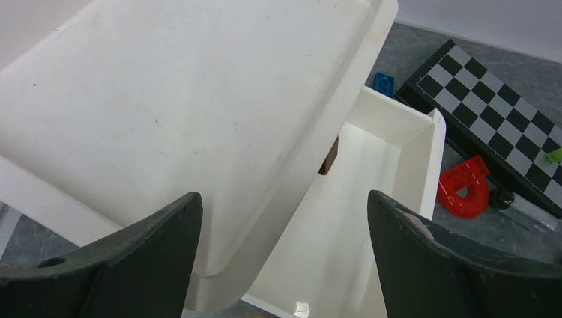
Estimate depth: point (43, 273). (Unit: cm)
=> 6.3 cm
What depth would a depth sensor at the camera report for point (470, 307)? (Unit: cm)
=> 6.5 cm
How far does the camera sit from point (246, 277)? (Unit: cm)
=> 15.2 cm
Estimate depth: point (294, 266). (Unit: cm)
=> 32.2 cm
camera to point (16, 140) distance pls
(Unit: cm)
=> 16.8 cm
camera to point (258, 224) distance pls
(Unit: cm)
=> 16.2 cm
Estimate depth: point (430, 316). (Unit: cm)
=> 8.3 cm
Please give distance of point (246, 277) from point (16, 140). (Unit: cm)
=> 13.8 cm
